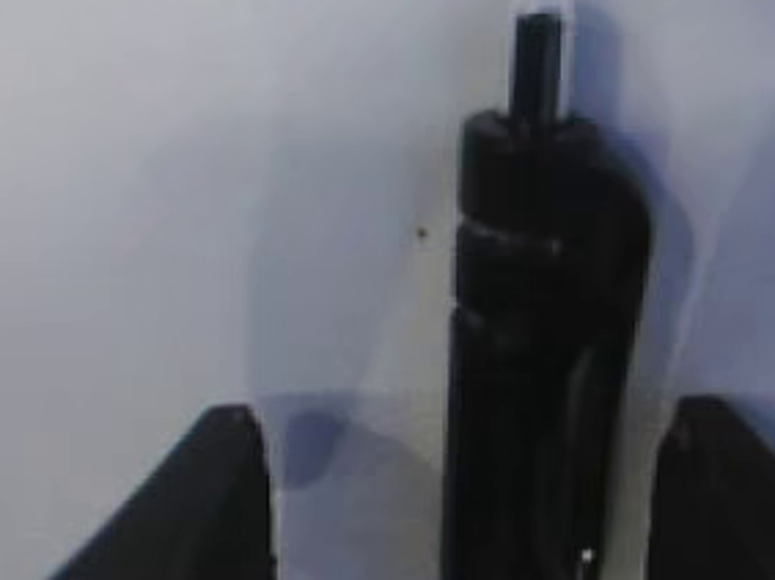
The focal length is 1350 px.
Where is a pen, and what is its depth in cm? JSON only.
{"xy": [520, 460], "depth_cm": 11.4}
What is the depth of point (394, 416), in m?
0.125
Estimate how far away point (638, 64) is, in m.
0.112
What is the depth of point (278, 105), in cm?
11.9
